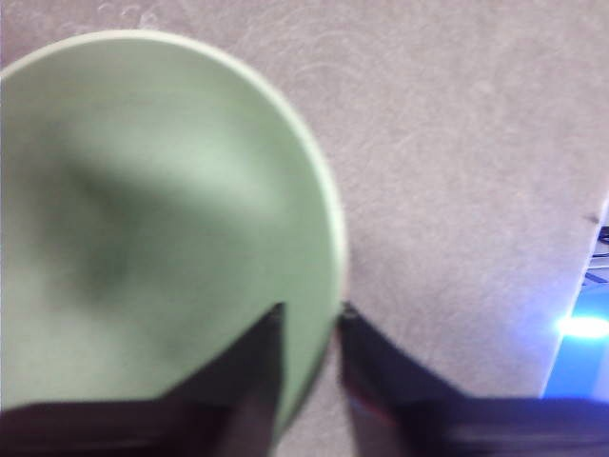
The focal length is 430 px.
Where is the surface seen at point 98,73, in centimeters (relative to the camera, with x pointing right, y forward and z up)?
(-7.6, 15.6, 5.6)

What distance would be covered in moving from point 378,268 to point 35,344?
171 mm

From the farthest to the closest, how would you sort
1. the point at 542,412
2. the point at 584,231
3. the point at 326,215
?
the point at 584,231 > the point at 326,215 > the point at 542,412

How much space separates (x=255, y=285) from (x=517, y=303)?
15.6 cm

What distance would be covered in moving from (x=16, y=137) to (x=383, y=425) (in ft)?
0.532

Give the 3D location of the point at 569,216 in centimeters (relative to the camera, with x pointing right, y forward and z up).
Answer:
(15.3, 25.9, 0.7)

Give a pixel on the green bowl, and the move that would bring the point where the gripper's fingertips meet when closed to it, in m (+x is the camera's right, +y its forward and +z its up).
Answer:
[144,219], offset (-0.077, 0.066, 0.031)

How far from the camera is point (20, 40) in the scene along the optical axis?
0.889ft

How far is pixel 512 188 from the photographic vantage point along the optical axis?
0.261 m

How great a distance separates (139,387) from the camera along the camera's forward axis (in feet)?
0.582

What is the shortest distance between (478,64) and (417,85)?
0.041 m

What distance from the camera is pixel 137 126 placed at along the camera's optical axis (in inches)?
6.97

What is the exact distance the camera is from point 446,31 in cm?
27.4

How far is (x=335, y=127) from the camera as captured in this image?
0.265 meters

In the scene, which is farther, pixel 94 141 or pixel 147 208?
pixel 147 208

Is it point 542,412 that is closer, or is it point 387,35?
point 542,412

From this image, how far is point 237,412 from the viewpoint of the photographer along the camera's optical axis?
0.079 meters

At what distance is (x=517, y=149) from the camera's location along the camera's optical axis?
0.867 ft
